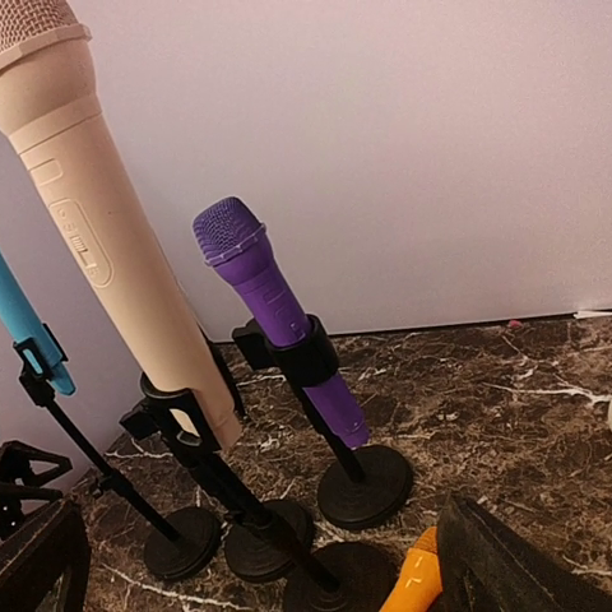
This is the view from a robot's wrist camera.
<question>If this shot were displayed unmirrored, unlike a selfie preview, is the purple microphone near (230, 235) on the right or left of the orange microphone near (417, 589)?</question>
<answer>Left</answer>
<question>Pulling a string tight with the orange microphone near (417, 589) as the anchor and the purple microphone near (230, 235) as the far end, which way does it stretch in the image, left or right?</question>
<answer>Left</answer>
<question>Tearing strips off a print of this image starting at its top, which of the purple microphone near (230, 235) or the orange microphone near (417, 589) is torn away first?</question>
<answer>The purple microphone</answer>
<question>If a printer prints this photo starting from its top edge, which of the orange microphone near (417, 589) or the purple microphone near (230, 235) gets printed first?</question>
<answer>The purple microphone</answer>
